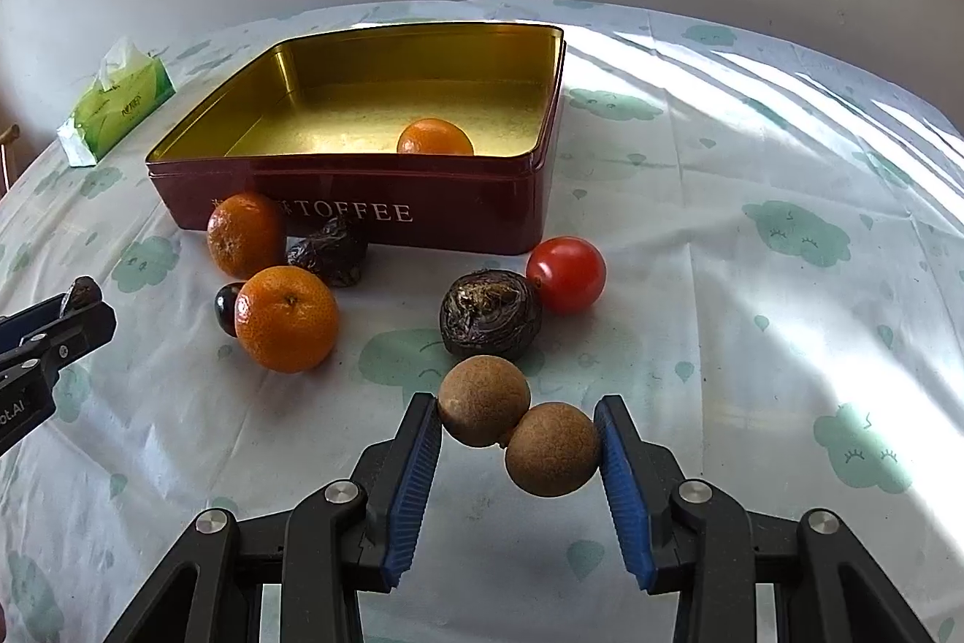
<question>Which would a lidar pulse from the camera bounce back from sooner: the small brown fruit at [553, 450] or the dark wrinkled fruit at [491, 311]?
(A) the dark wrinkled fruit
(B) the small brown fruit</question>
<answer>B</answer>
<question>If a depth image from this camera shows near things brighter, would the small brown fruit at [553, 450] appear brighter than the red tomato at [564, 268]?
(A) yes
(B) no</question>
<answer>A</answer>
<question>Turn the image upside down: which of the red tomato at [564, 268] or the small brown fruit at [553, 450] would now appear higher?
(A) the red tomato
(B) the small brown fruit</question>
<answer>B</answer>
